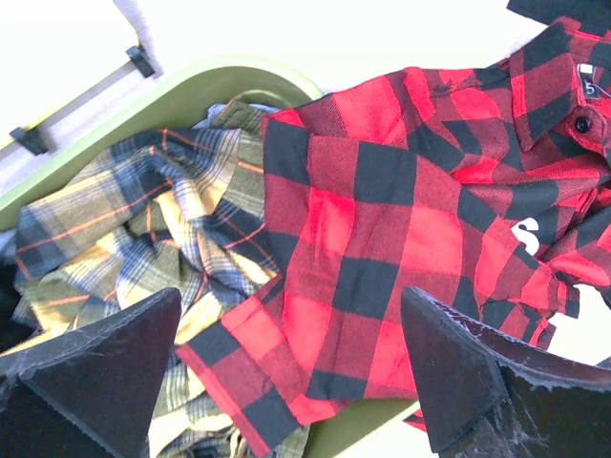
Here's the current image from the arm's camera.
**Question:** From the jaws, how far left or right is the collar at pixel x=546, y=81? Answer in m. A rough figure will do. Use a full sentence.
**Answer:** The side-to-side move that centers the gripper on the collar at pixel x=546, y=81 is 0.20 metres right.

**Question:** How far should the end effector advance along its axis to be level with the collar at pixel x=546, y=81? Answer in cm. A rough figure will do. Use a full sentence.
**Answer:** The remaining forward travel before the fingers are even with the collar at pixel x=546, y=81 is 20 centimetres.

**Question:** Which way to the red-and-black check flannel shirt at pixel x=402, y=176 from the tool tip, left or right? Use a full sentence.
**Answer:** To center on the red-and-black check flannel shirt at pixel x=402, y=176, the arm must translate right.

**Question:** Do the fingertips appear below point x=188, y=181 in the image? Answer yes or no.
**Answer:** Yes.

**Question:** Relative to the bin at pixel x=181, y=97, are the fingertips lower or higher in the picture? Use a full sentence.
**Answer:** In the picture, the fingertips appear lower than the bin at pixel x=181, y=97.

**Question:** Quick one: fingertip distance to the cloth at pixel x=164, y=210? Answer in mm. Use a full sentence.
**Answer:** From the end effector fingertips to the cloth at pixel x=164, y=210 it is 158 millimetres.

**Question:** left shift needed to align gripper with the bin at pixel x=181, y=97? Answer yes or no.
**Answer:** yes

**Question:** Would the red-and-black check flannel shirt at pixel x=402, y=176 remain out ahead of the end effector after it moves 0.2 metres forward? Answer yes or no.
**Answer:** no

